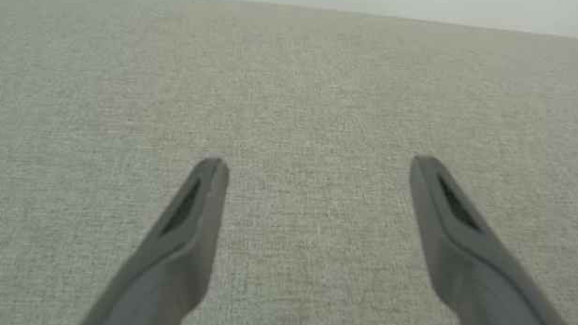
Q: How far from the camera would you say pixel (524,3) is? Report lengths in centimetres. Format: JSON
A: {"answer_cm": 64.9}
Q: Let me check the distance from pixel (35,275) to pixel (534,159). Report lengths in centimetres. Format: JSON
A: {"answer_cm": 25.7}
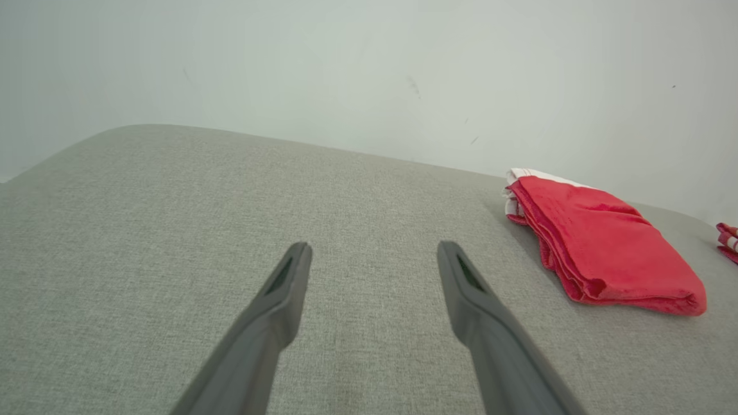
Q: How far from the camera would you say pixel (156,53) is? Report lengths in centimetres. Format: JSON
A: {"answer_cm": 56.0}
Q: Let me check the distance from pixel (156,53) to pixel (613,291). Report lengths in centimetres. Format: JSON
A: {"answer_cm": 75.0}
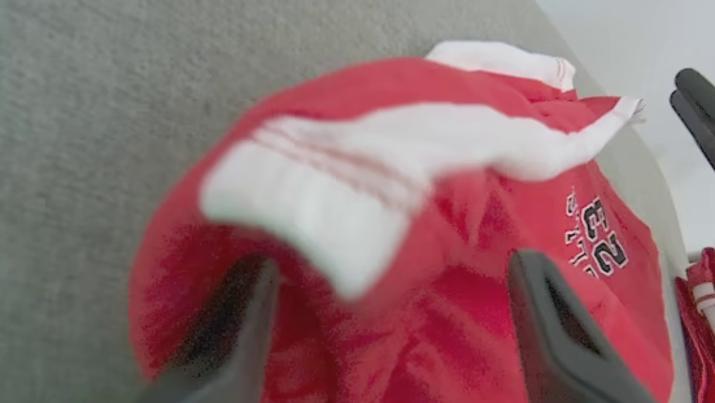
Q: How far from the camera would you say pixel (706,47) is? Report lengths in centimetres. Format: JSON
A: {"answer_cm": 74.5}
Q: Let me check the distance from pixel (706,47) to pixel (665,25). Report lengths in centimetres. Format: JSON
A: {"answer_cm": 7.5}
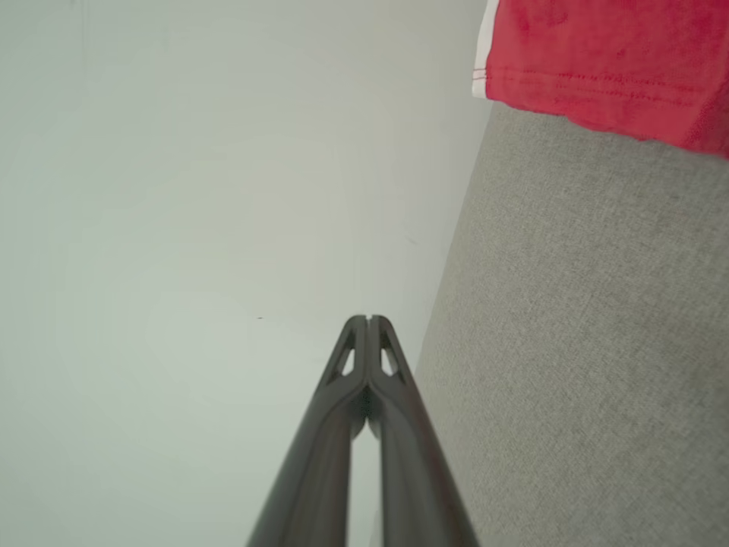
Q: How far from the camera would you say pixel (68,54) is? Report lengths in centimetres. Format: JSON
A: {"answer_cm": 38.2}
Q: Let me check the distance from pixel (54,173) to pixel (48,20). Report lengths in centimetres. Format: JSON
A: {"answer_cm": 15.7}
